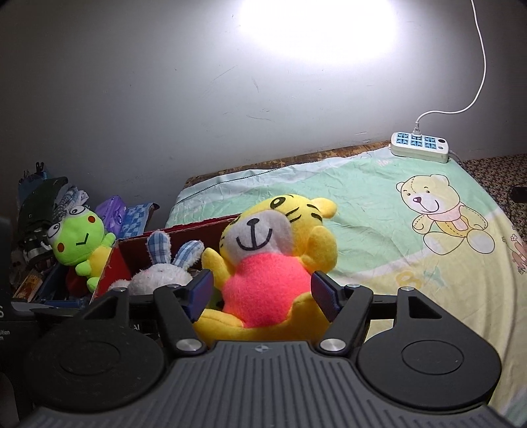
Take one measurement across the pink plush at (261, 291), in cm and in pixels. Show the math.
Actual size ≈ 7.1 cm
Opposite edges: (238, 318), (292, 256)
Size in pixels = √((292 − 238)² + (318 − 256)²) = 82 px
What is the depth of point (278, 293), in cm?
18.8
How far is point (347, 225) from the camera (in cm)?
43.3
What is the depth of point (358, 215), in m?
0.447
